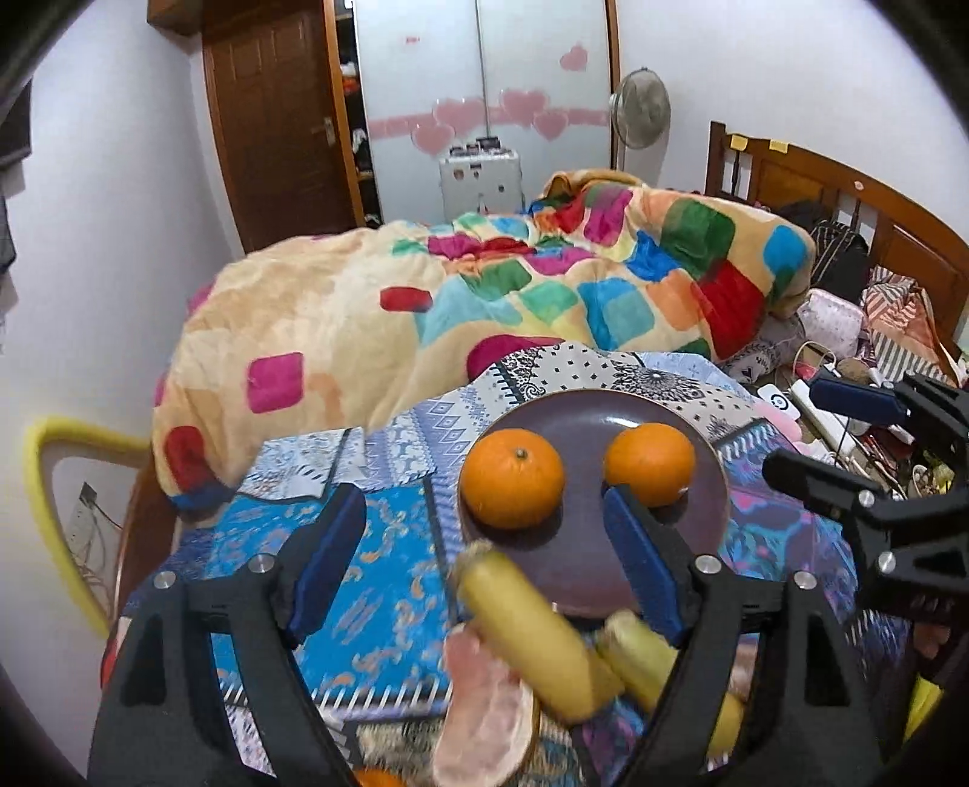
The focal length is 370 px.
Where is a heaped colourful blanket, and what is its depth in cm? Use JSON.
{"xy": [314, 334], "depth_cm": 49.7}
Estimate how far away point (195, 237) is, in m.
1.543
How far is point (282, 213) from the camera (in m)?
2.033
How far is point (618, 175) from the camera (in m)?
0.874
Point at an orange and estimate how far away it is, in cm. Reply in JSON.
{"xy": [513, 474], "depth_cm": 21.7}
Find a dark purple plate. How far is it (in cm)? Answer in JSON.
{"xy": [567, 556], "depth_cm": 22.2}
